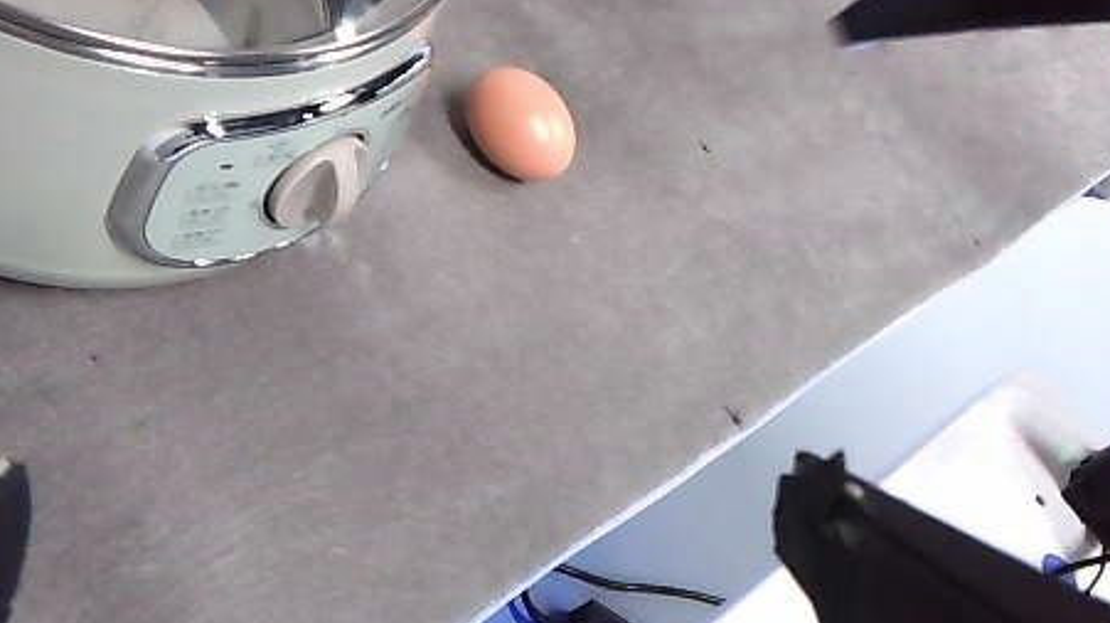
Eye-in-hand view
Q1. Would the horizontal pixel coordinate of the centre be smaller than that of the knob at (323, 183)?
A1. no

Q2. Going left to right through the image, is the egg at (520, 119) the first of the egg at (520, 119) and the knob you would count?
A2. no

